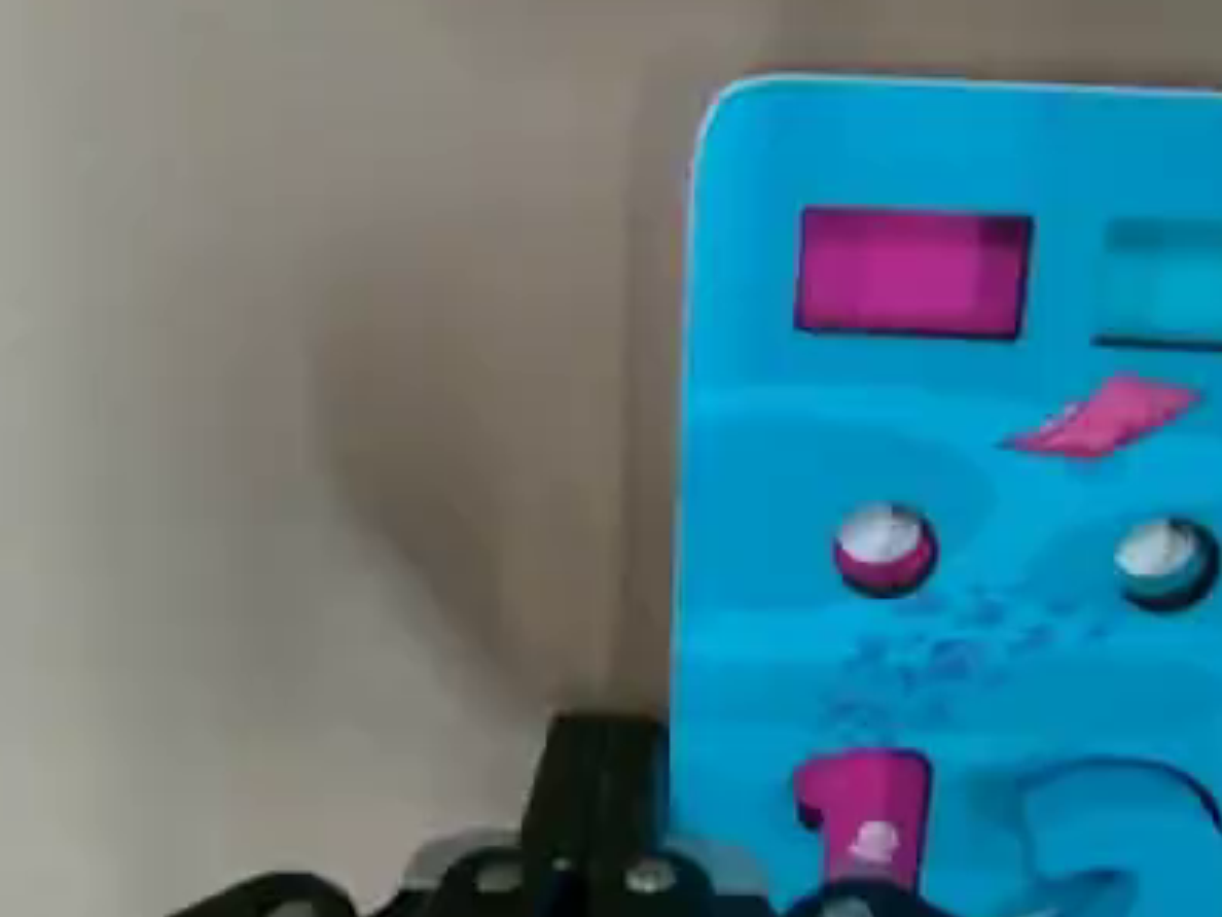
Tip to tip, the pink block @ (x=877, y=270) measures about 0.02 meters.
